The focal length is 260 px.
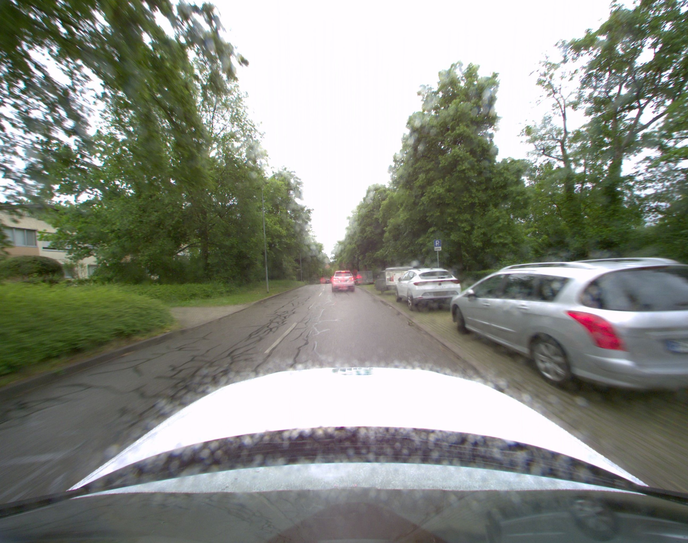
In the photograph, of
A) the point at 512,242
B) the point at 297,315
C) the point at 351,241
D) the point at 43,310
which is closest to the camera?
the point at 43,310

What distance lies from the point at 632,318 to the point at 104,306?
34.1 feet

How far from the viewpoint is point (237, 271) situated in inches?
754

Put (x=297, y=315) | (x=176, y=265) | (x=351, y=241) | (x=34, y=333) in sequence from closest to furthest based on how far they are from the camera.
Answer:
1. (x=34, y=333)
2. (x=297, y=315)
3. (x=176, y=265)
4. (x=351, y=241)

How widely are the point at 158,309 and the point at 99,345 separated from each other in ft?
8.05

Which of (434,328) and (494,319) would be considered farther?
(434,328)

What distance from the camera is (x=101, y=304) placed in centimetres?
702

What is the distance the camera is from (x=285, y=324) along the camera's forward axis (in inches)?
304

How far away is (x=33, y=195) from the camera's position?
7238 mm

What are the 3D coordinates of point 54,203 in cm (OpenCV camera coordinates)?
(-869, -193, 760)

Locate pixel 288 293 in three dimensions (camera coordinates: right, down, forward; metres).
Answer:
(-5.20, 1.99, 22.37)

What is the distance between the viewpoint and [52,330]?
5041 mm

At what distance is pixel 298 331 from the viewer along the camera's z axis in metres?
6.76

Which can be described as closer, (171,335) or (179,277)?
(171,335)

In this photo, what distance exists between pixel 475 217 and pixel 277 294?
1533cm

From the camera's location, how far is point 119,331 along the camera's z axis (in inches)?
238

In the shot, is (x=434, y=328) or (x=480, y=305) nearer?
(x=480, y=305)

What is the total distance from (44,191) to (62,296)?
11.0 feet

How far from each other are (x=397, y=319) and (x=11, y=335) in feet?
27.1

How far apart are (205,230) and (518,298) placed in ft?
64.5

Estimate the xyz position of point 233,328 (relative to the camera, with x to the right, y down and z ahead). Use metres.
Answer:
(-3.54, 1.78, 7.88)

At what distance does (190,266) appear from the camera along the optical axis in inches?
645

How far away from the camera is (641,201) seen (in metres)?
17.3
